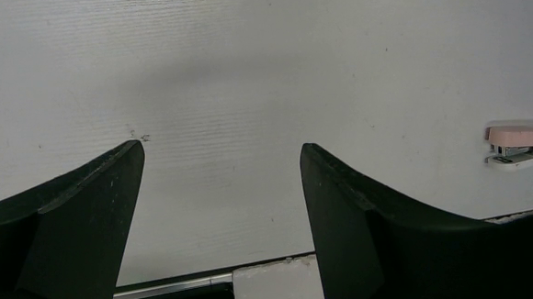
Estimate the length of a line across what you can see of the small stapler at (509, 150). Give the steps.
Actual size ~ 4.4 cm
Opposite edges: (509, 126), (509, 171)
Apparent size = 171 - 126 = 45 px
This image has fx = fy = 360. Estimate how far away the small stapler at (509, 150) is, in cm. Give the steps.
Distance = focal length * actual size / apparent size = 360 * 4.4 / 45 = 35.2 cm
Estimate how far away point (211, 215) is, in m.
0.33
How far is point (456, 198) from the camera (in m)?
0.37
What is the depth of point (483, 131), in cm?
36.5
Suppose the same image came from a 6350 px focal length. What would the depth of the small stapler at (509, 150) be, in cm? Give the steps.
Distance = focal length * actual size / apparent size = 6350 * 4.4 / 45 = 620.9 cm
